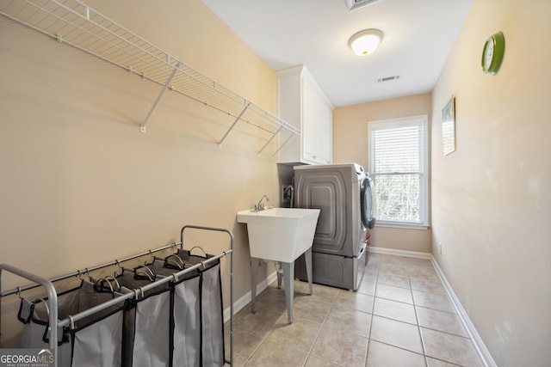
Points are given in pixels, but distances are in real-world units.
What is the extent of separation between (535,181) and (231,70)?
2100mm

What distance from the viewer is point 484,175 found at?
1.54 meters

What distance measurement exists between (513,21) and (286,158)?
199cm

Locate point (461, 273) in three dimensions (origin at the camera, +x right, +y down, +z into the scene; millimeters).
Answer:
(1609, 784, 2004)

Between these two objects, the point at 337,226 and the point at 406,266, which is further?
the point at 406,266

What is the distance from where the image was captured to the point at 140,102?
1.30m

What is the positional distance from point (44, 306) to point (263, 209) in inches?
66.8

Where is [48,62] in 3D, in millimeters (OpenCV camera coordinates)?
(-937, -501, 955)

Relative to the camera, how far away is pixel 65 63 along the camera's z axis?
100cm

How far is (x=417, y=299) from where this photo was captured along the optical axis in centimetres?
229

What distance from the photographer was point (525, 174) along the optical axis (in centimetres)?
109

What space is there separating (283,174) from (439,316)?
208cm

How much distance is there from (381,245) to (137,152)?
371 cm

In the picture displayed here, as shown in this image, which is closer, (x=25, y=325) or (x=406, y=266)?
(x=25, y=325)

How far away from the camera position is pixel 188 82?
5.10 feet

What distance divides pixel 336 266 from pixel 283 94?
207cm

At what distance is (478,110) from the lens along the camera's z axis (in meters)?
1.65

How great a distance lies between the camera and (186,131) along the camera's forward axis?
1.58 meters

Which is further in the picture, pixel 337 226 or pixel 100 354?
pixel 337 226

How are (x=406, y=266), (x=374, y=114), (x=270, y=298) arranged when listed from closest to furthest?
(x=270, y=298) < (x=406, y=266) < (x=374, y=114)

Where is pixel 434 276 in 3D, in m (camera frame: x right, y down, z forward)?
(1.96, 1.15, 2.85)

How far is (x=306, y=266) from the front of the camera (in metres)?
2.61

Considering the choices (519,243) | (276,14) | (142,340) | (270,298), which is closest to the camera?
(142,340)
